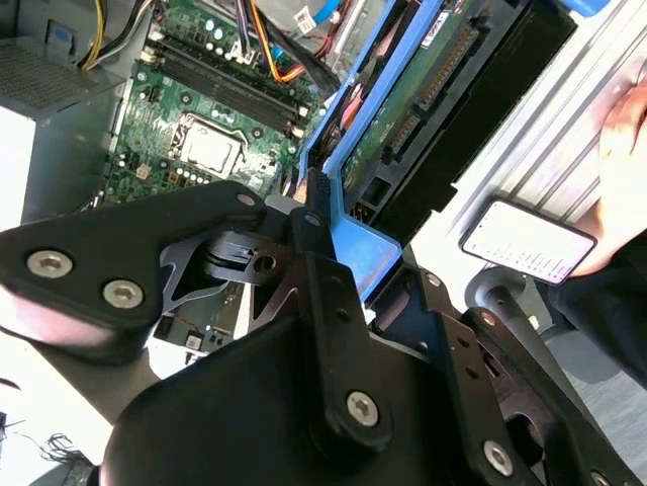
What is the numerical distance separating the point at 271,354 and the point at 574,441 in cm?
6.7

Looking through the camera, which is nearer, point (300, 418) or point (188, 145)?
point (300, 418)

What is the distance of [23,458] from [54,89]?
2.287 meters

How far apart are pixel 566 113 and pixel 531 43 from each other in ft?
1.261

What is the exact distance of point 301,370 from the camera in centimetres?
7.2

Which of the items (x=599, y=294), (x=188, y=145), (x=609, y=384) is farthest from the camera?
(x=609, y=384)

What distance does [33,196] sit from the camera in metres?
0.298

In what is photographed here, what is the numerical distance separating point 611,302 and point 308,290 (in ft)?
2.132

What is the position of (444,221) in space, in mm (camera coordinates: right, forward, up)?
(147, 483, 23)

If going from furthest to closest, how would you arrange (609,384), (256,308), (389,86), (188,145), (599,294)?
1. (609,384)
2. (599,294)
3. (188,145)
4. (389,86)
5. (256,308)

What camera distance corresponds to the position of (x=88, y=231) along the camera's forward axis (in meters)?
0.074

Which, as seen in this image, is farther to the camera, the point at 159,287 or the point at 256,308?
the point at 256,308

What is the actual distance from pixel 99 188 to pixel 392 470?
45.9cm

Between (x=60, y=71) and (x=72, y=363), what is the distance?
0.362 m

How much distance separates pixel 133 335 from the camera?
2.52 inches

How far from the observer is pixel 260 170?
427mm

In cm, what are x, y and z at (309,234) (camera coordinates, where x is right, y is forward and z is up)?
(-0.3, 11.1, 0.2)

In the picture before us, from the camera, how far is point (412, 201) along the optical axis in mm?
132

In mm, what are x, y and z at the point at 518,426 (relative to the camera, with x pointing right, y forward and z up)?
(49, 99, -46)

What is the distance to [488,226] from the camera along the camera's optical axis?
1.556 feet

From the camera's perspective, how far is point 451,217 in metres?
0.480

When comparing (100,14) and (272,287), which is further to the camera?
(100,14)

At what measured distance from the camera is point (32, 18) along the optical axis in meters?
0.356
